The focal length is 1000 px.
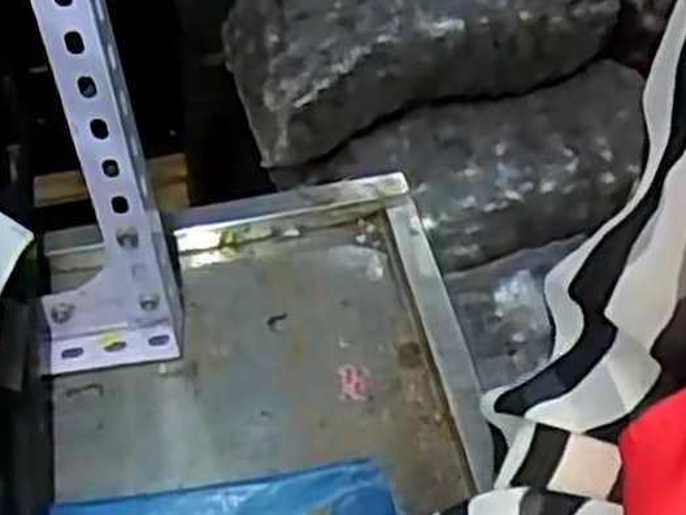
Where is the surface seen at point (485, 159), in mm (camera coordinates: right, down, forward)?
(191, -132, 1339)

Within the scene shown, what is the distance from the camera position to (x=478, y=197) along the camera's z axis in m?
1.330

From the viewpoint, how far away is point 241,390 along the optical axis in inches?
21.65

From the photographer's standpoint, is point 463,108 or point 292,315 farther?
point 463,108

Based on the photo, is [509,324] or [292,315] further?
[509,324]

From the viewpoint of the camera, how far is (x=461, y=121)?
4.476 feet

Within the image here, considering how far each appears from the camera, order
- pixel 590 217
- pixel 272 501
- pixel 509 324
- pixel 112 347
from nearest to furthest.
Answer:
pixel 272 501 < pixel 112 347 < pixel 509 324 < pixel 590 217

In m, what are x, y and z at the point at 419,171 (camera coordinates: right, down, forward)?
(0.102, -0.116, 1.337)

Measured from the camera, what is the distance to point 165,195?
1.579 metres

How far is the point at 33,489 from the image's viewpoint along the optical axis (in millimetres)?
486

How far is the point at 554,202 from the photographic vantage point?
1.332m

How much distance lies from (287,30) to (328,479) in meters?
0.873

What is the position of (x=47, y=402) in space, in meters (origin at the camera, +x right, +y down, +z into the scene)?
(-0.162, 0.079, 0.547)

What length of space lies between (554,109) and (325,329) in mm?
875

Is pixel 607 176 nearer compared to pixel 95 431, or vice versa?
pixel 95 431

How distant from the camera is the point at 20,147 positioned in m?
0.575

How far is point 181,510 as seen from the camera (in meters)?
0.495

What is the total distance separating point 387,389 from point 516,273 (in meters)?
0.709

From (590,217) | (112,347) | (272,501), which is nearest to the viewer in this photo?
(272,501)

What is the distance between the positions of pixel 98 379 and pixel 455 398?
0.199 m

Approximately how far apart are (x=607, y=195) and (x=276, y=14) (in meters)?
0.501

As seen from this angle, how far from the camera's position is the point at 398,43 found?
1267 millimetres

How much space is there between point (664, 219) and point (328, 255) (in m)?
0.336
